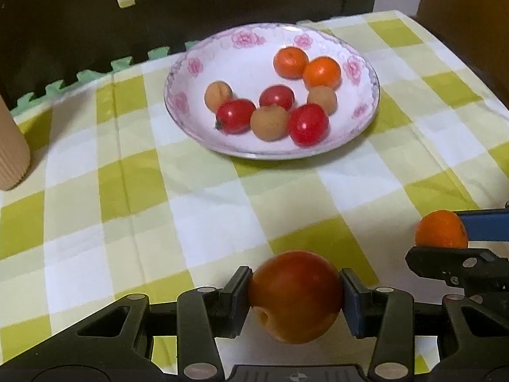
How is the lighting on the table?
Soft and fairly even

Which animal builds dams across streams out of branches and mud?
Beavers build dams across streams out of branches and mud.

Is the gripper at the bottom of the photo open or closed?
Its jaws are closed around a round, reddish-orange item, held apart by it.

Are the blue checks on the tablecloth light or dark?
The checks on the tablecloth aren't blue; they are yellow-green and white.

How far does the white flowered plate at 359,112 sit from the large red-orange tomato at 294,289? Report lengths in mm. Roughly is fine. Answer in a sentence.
The vector from the large red-orange tomato at 294,289 to the white flowered plate at 359,112 has a length of 180 mm.

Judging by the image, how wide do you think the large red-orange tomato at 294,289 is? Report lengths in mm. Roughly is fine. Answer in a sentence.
The width across the large red-orange tomato at 294,289 works out to 39 mm.

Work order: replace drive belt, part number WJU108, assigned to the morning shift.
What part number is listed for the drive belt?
The drive belt's part number is WJU108.

